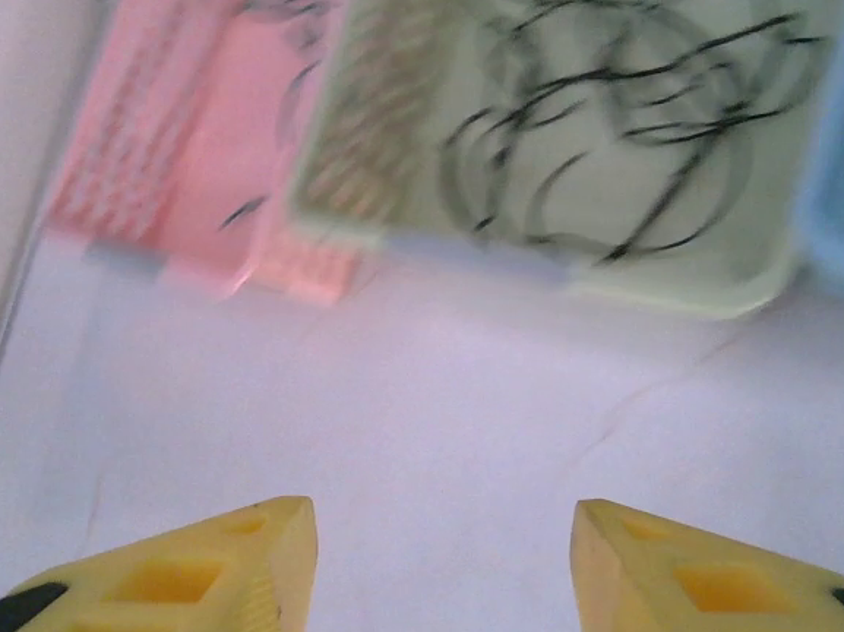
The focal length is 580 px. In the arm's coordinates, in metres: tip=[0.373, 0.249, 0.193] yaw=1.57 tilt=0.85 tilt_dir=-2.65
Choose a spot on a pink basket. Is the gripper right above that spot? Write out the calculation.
Pink basket: pixel (183, 154)
Where the gripper would land: (636, 491)
Gap right in the picture ≈ -0.316 m
Gap up in the picture ≈ 0.243 m
Picture right, in the arm's axes = (cos(yaw), sin(yaw)) = (cos(1.57), sin(1.57)) = (0.001, 1.000)
Picture up, in the arm's axes = (-sin(yaw), cos(yaw)) = (-1.000, 0.001)
Move = gap right · picture right + gap up · picture up = -0.316 · (0.001, 1.000) + 0.243 · (-1.000, 0.001) = (-0.243, -0.316) m
Target = tip + move = (0.373, 0.249) + (-0.243, -0.316) = (0.130, -0.067) m
Distance to move = √((-0.243)² + (-0.316)²) = 0.399 m
Lined up (within 0.02 m)? 0.399 ≥ 0.02, so no
